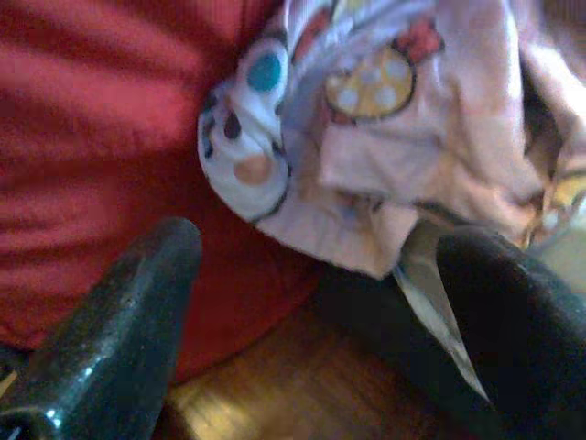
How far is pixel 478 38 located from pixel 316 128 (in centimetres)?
12.3

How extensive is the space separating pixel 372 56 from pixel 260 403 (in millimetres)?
500

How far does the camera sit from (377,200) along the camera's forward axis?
0.28 meters

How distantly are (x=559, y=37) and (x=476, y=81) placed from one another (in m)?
0.07

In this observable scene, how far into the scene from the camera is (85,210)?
0.801 feet

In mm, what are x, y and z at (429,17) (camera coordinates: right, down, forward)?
(93, -137, 244)

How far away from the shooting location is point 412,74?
23.5cm

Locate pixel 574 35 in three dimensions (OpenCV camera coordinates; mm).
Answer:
(182, -119, 232)

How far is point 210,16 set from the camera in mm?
228

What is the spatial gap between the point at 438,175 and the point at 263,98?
5.00 inches

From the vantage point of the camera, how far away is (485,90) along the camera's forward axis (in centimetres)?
21.4

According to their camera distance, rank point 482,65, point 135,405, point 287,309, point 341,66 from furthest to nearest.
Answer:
point 287,309 > point 341,66 > point 482,65 > point 135,405

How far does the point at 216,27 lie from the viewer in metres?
0.24

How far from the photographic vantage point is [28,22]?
0.469 feet

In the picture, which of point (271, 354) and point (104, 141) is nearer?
point (104, 141)

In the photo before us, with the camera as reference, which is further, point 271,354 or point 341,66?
point 271,354

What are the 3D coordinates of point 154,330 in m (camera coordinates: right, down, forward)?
(-0.026, 0.021, 0.069)

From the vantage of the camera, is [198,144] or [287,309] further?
[287,309]

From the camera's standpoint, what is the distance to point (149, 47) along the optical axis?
7.90 inches

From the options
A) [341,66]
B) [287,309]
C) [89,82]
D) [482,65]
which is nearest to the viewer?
[89,82]

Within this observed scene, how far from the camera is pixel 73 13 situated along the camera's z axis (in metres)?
0.15

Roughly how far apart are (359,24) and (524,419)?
0.28 metres
